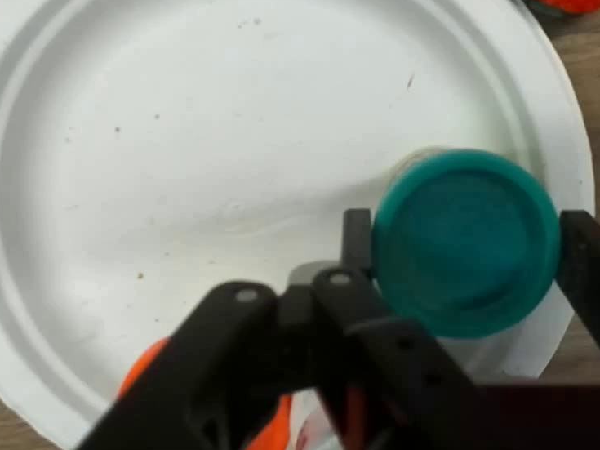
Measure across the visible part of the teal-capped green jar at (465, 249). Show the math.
Actual size ~ 5.1 cm
Edge pixels: (463, 338), (468, 149)
Apparent size = sqrt((468 - 463)**2 + (338 - 149)**2) = 189 px
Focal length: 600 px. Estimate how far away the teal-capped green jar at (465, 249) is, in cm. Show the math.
Distance = focal length * actual size / apparent size = 600 * 5.1 / 189 = 16.2 cm
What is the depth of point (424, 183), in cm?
16.1
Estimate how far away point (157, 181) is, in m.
0.211
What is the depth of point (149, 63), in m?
0.202
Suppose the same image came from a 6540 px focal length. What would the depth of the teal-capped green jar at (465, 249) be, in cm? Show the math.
Distance = focal length * actual size / apparent size = 6540 * 5.1 / 189 = 176.5 cm
